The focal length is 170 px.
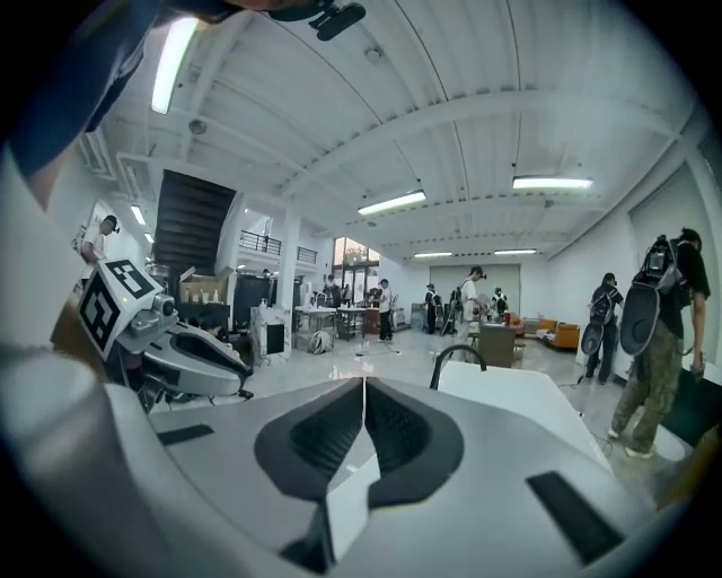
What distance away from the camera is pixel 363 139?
1592 millimetres

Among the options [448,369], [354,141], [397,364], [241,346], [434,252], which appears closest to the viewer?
[448,369]

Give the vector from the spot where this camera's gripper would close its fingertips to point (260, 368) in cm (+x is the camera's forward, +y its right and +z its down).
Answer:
(198.6, -144.6, 101.4)

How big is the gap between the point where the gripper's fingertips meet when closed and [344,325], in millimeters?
4384

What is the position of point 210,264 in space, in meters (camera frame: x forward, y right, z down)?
(3.147, -3.522, -0.668)

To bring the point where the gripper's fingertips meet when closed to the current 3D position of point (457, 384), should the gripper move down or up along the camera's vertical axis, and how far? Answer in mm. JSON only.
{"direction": "down", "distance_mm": 471}

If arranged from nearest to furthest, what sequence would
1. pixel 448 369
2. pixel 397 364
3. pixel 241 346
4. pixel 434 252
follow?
1. pixel 448 369
2. pixel 241 346
3. pixel 397 364
4. pixel 434 252

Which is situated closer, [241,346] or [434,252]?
[241,346]

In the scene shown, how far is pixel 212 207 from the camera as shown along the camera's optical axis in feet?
7.810

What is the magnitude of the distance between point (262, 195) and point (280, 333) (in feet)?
7.627

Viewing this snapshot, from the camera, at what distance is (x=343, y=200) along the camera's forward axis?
3.027 metres

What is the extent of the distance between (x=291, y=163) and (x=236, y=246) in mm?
1663

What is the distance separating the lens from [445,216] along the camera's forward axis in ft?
10.188

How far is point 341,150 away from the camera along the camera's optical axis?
1.789m

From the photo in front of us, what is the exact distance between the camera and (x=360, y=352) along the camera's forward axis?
3266mm

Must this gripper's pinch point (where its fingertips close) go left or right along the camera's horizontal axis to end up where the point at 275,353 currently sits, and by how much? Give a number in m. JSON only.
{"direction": "left", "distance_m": 1.309}

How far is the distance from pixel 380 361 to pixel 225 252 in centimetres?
359.3

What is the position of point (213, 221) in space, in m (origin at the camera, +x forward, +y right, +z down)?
(2.665, -3.029, -1.462)

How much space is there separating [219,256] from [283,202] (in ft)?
6.086

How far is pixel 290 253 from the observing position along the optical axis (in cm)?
301.8

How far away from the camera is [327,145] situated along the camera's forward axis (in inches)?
69.63

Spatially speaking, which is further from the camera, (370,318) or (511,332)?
(370,318)

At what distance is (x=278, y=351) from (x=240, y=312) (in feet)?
3.253

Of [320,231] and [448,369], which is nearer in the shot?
[448,369]

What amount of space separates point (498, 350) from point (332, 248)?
4.662 metres

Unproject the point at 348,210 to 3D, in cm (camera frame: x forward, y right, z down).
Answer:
(353.4, -31.7, -183.4)

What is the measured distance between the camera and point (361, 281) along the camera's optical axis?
15.639 ft
